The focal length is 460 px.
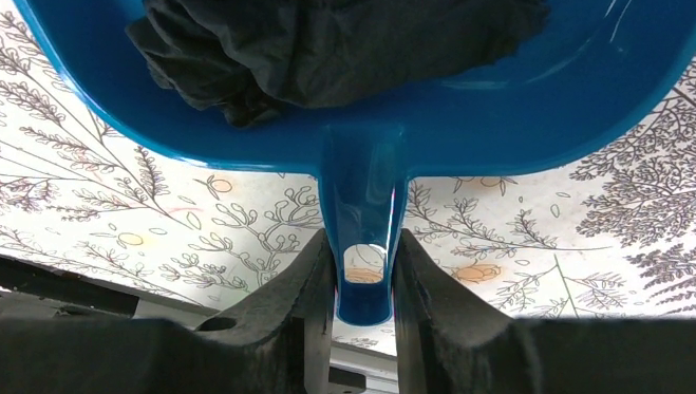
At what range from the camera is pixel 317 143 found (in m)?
0.101

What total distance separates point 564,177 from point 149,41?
4.99 inches

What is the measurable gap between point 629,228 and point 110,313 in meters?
0.245

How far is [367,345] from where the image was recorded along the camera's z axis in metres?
0.283

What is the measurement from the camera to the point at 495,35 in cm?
9.4

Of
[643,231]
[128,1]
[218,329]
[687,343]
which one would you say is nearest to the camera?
[687,343]

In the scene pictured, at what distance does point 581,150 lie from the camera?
0.292 ft

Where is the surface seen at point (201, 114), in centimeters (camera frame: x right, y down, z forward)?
(-3.3, -1.9, 10.3)

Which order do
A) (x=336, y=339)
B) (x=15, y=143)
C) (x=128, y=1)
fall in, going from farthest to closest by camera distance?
(x=336, y=339), (x=15, y=143), (x=128, y=1)

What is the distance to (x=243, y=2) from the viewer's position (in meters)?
0.087

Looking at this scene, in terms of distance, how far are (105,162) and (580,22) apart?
0.137 metres

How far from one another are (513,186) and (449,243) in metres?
0.041

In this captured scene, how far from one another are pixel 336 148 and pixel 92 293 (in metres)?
0.191

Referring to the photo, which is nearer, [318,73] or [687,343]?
[687,343]

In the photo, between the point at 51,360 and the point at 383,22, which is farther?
the point at 383,22

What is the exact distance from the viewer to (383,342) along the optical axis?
27.7 centimetres

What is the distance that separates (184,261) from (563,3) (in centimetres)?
16.8

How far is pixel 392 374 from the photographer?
0.331m

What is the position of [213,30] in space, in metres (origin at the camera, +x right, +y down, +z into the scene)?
(-0.025, -0.032, 0.086)

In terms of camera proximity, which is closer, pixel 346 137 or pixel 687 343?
pixel 687 343

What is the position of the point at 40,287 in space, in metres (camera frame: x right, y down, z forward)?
(-0.146, 0.043, 0.223)

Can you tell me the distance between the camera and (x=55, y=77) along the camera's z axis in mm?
117

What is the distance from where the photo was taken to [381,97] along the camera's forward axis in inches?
4.28
